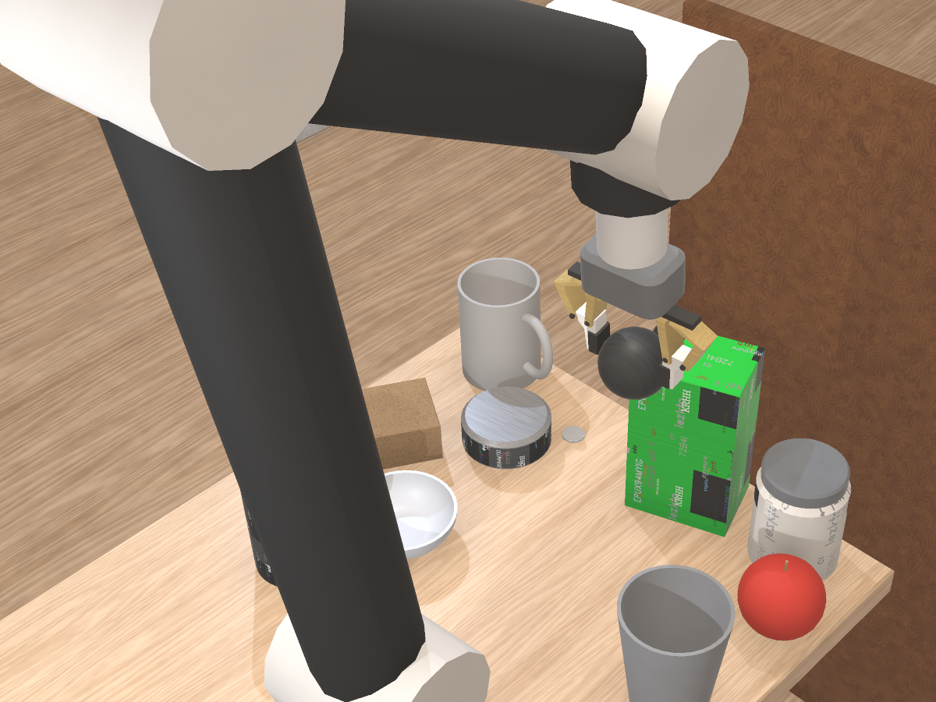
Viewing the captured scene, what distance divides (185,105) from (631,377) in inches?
22.68

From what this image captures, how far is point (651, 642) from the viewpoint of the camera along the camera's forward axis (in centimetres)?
110.3

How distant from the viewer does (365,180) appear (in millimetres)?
3059

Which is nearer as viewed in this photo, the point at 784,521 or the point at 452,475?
the point at 784,521

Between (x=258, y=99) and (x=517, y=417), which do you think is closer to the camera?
(x=258, y=99)

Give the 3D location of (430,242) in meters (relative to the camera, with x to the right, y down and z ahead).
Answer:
(-0.077, -0.220, 2.869)

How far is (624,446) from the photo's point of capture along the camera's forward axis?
52.28 inches

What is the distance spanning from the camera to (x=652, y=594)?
3.530ft

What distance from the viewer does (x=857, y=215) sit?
58.47 inches

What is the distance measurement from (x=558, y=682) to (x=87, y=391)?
1.634 metres

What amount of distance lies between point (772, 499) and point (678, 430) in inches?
3.81

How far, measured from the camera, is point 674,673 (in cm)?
101.7

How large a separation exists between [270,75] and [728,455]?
2.272 feet

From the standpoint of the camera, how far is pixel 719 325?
172.8 centimetres

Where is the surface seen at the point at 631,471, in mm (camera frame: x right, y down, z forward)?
(144, 106, 1238)

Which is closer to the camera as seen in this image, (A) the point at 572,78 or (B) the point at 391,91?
(B) the point at 391,91

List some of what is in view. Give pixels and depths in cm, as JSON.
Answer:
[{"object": "coin", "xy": [573, 434], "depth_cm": 134.1}, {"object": "box", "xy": [696, 439], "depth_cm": 117.8}]

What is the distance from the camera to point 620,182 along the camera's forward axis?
3.019 ft
